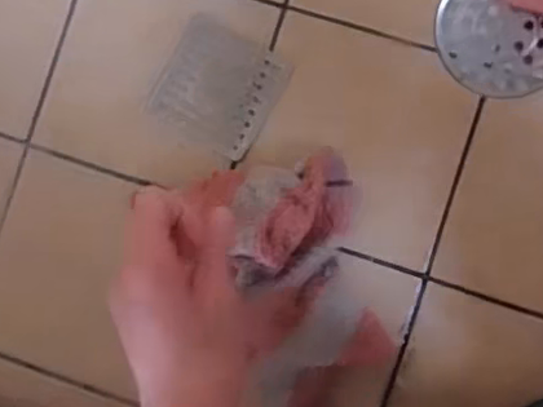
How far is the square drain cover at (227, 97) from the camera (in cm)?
53.4
